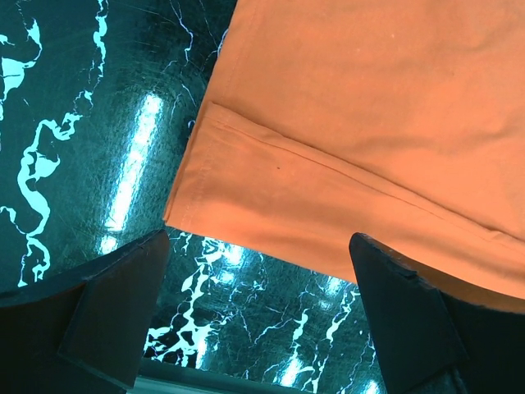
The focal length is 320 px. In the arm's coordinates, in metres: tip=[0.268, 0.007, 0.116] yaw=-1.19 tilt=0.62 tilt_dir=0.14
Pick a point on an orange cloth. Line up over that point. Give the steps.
Orange cloth: at (369, 116)
Going straight down, the gripper lands at: (239, 191)
Error right in the image ≈ 0.102 m
Error up in the image ≈ 0.056 m
Image right, in the arm's axes = (cos(yaw), sin(yaw)) = (cos(-1.19), sin(-1.19)) = (0.372, -0.928)
Image up, in the arm's axes = (-sin(yaw), cos(yaw)) = (0.928, 0.372)
Move = error right × image right + error up × image up = 0.102 × (0.372, -0.928) + 0.056 × (0.928, 0.372) = (0.090, -0.074) m
Goal = tip + move = (0.268, 0.007) + (0.090, -0.074) = (0.358, -0.067) m
Distance to move = √(0.090² + (-0.074)²) = 0.117 m
Already lined up (within 0.02 m)? 0.117 ≥ 0.02, so no
